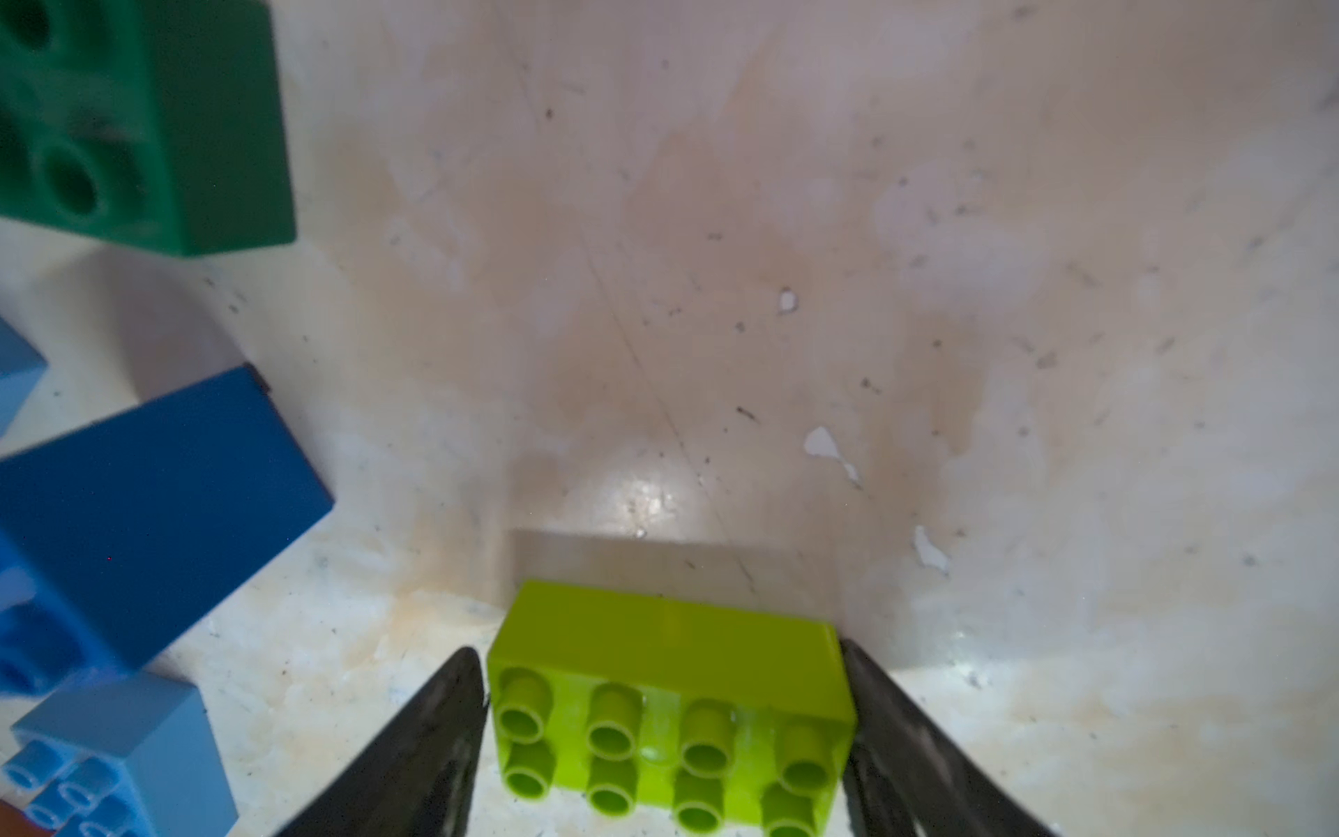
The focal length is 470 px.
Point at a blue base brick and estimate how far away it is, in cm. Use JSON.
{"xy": [150, 507], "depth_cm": 7.5}
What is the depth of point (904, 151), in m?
0.064
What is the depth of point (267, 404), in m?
0.093
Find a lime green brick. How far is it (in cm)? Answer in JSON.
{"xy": [685, 707], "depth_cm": 8.1}
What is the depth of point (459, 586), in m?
0.105
